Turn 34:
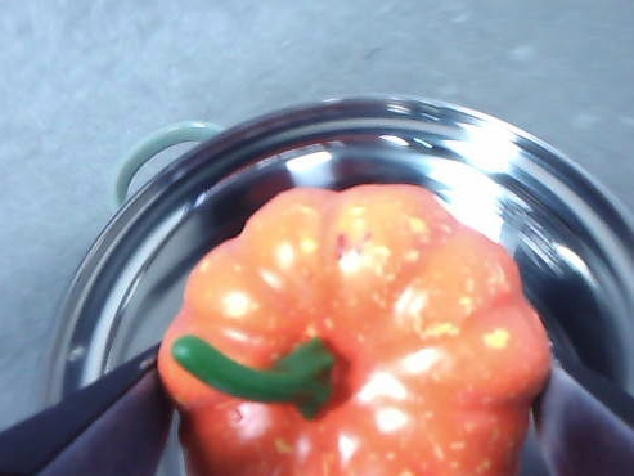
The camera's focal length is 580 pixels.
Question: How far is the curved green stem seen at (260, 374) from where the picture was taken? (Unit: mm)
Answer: In this image, the depth of the curved green stem seen at (260, 374) is roughly 100 mm.

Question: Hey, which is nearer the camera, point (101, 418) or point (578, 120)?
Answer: In this photo, of point (101, 418) and point (578, 120), the one closer to the camera is point (101, 418).

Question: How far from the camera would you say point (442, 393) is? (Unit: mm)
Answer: The distance from the camera to point (442, 393) is 106 mm.

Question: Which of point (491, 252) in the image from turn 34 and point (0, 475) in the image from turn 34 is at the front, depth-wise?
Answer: Of point (491, 252) in the image from turn 34 and point (0, 475) in the image from turn 34, nearest the camera position is point (0, 475) in the image from turn 34.

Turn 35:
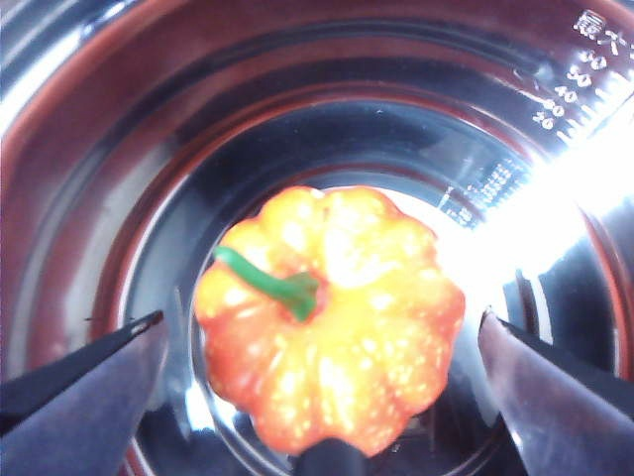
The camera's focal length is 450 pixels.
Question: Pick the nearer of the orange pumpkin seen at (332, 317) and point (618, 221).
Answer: Of the two, the orange pumpkin seen at (332, 317) and point (618, 221), the one nearest the camera is the orange pumpkin seen at (332, 317).

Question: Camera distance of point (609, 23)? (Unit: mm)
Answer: The depth of point (609, 23) is 117 mm.

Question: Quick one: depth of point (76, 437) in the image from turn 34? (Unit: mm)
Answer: In camera coordinates, point (76, 437) in the image from turn 34 has a depth of 93 mm.

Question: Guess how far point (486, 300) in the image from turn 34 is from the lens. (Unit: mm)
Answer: Point (486, 300) in the image from turn 34 has a depth from the camera of 110 mm.

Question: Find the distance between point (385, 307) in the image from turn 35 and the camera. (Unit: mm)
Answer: The scene depth at point (385, 307) in the image from turn 35 is 113 mm.

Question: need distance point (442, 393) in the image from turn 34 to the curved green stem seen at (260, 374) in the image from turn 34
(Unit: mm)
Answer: The distance from point (442, 393) in the image from turn 34 to the curved green stem seen at (260, 374) in the image from turn 34 is 34 mm.

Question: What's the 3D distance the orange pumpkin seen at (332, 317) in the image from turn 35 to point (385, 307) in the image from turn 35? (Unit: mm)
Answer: distance from the orange pumpkin seen at (332, 317) in the image from turn 35 to point (385, 307) in the image from turn 35 is roughly 14 mm

